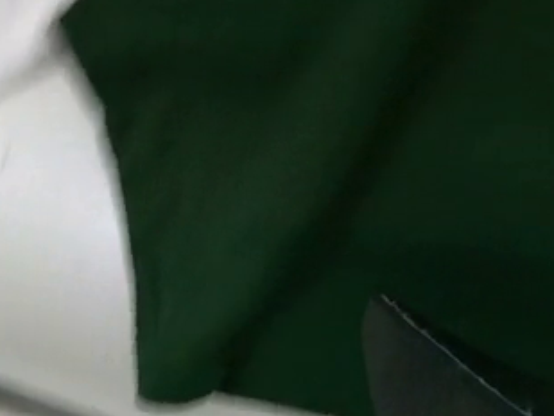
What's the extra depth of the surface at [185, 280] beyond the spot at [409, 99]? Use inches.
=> Looks like 1.6 in.
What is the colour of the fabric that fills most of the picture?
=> The fabric is dark green.
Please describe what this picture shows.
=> The picture shows a close view of a piece of dark green fabric on a white surface, with a dark grey pointed object at the lower right.
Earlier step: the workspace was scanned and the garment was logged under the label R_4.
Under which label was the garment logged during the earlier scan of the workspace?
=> The garment was logged under the label R_4.
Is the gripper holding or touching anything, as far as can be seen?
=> A dark grey pointed part, which may be a gripper finger, appears over the green fabric, but it is not clear whether it is touching the fabric.
